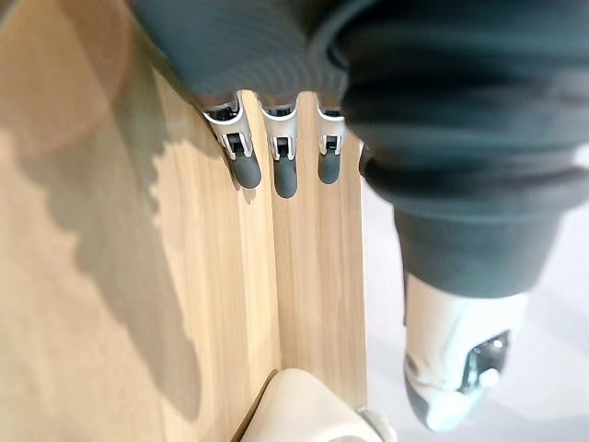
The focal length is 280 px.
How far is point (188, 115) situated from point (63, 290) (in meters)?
0.06

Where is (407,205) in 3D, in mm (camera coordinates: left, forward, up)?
(-21, 54, 5)

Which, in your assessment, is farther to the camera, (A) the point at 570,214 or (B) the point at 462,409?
(A) the point at 570,214

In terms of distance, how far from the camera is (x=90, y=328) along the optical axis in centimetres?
5.6

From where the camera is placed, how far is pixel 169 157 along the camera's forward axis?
8.0cm

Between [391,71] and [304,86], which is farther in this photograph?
[304,86]

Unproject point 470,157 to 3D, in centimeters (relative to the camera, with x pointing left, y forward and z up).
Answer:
(-2.9, 4.8, 1.2)

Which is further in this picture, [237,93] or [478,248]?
[237,93]

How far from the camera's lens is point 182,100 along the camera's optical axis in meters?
0.09

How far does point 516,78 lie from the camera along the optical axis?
0.04m

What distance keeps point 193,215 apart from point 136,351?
4.3 centimetres

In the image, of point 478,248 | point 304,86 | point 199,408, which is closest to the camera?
point 478,248

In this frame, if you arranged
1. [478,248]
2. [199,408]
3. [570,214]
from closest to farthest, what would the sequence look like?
1. [478,248]
2. [199,408]
3. [570,214]

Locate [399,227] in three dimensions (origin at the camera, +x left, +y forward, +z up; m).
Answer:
(-0.022, 0.063, 0.000)

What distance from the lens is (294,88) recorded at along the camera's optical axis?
2.95 inches

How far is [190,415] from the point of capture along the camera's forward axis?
0.09 m

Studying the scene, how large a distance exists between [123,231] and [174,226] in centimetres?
1.9

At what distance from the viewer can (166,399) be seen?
0.08 meters

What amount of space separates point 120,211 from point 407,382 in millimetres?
91

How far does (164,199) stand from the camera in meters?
0.08

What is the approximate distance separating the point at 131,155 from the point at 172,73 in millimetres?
28

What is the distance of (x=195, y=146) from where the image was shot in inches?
3.74
